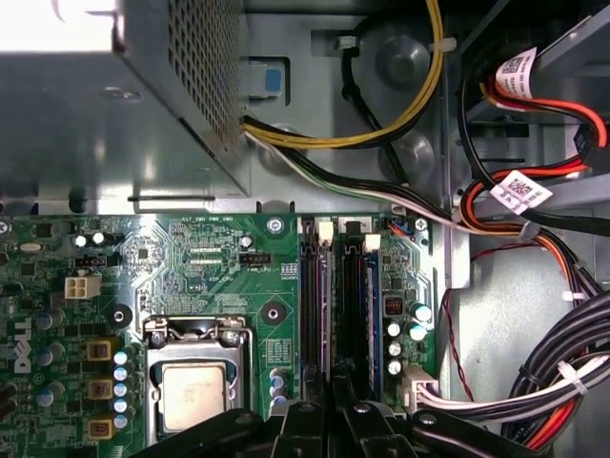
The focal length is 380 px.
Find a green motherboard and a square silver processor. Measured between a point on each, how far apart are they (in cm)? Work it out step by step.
Green motherboard: at (91, 283), depth: about 17.6 cm
Square silver processor: at (193, 386), depth: about 17.8 cm
Gap in the image plane: about 6.8 cm
Depth gap = 17.8 - 17.6 = 0.2 cm
Total distance = sqrt(gap in the image plane^2 + depth gap^2) = sqrt(6.8^2 + 0.2^2) = 6.8 cm
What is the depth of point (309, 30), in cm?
20.1
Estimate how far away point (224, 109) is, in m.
0.12
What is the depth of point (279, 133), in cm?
17.1
